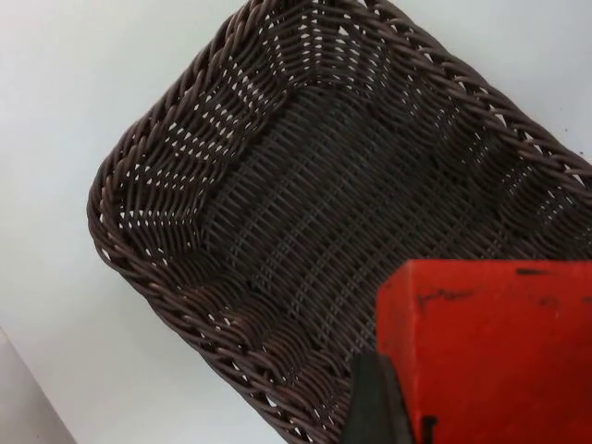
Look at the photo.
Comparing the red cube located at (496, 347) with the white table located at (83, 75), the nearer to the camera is the red cube.
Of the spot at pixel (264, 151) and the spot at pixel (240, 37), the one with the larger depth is the spot at pixel (264, 151).
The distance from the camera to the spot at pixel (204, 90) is 0.298 m.
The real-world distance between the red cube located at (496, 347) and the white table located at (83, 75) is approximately 0.349 m.
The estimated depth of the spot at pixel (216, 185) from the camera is 0.340 m.
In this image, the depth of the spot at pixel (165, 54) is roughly 0.364 m.
